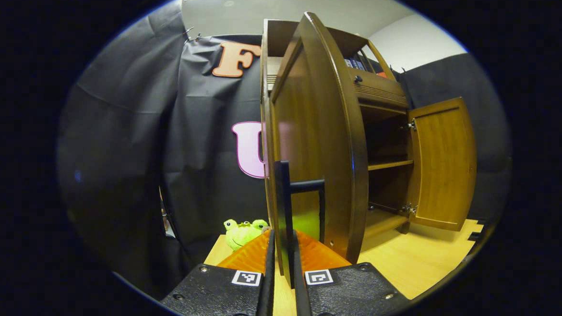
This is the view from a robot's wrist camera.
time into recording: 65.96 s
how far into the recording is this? 65.96 seconds
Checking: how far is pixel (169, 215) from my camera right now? roughly 42.0cm
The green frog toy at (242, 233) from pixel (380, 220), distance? roughly 53.9cm
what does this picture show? a fisheye view from a gripper in front of a wooden cabinet with its doors open, with black sheeting and big letters behind it.
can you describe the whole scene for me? a gripper with orange fingers and black-and-white square markers is reaching toward a brown wooden cabinet whose doors are open. a bright green frog toy sits on the left, and black sheeting with large letters hangs behind it. the surface under the cabinet is a pale yellowish colour.
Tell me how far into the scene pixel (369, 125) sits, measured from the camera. roughly 66.2cm
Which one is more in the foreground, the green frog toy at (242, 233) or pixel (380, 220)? the green frog toy at (242, 233)
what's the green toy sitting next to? it's next to the orange part of the gripper, on the left side.
